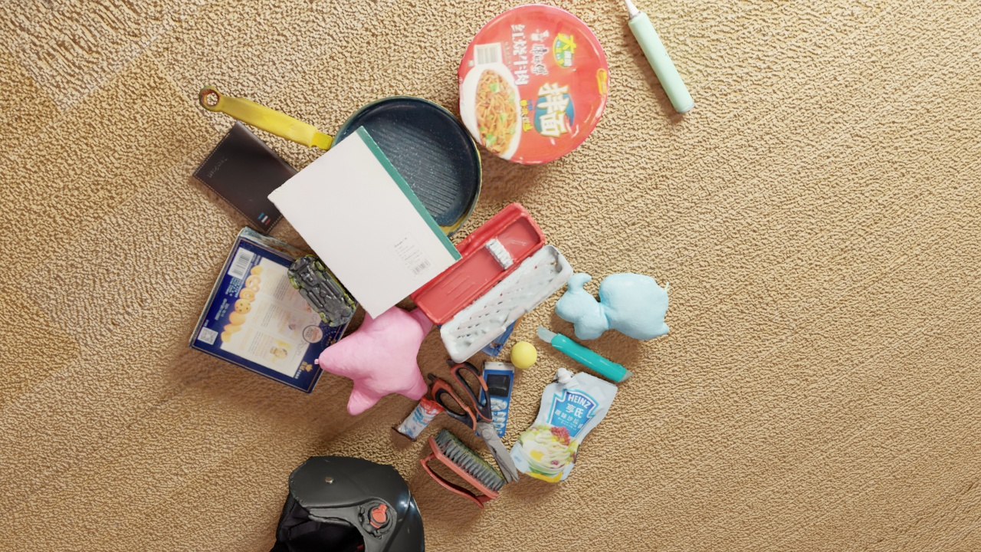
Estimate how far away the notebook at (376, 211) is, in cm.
89.2
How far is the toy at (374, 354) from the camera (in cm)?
98.8
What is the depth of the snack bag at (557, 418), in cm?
110.8
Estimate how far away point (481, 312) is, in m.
0.995
